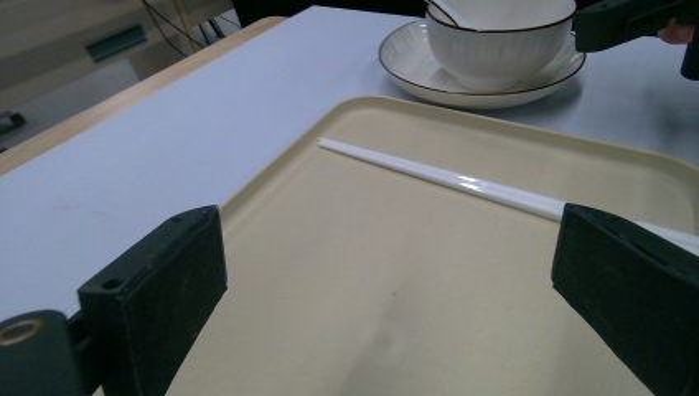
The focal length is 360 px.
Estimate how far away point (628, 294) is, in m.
0.072
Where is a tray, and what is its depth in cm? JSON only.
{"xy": [391, 299], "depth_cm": 18.7}
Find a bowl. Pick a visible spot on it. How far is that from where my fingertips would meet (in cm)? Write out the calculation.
Where the fingertips would meet: pixel (380, 222), depth ≈ 11.4 cm
Bowl: pixel (497, 53), depth ≈ 26.2 cm
Ahead = object depth - fingertip depth = 26.2 - 11.4 = 14.8 cm
Right of the fingertips ≈ 9.8 cm
Down from the fingertips ≈ -11.4 cm
Total distance = √(ahead² + right² + down²) = √(14.8² + 9.8² + (-11.4)²) = 21.1 cm
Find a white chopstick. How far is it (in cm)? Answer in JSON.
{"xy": [543, 205], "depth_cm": 21.9}
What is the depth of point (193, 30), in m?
1.386
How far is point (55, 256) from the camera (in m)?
0.234
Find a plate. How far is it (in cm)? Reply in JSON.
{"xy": [426, 73], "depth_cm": 33.8}
